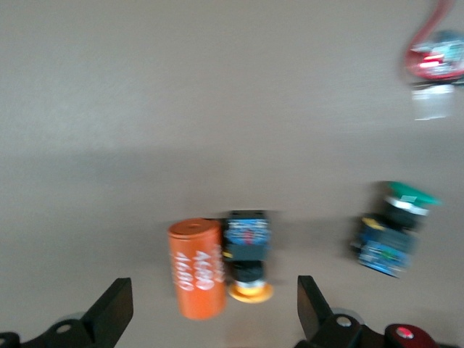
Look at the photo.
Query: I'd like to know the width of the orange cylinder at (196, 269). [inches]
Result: 1.8
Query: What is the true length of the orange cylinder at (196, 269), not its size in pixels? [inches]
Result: 3.6
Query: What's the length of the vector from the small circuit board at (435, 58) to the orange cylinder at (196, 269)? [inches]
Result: 10.4
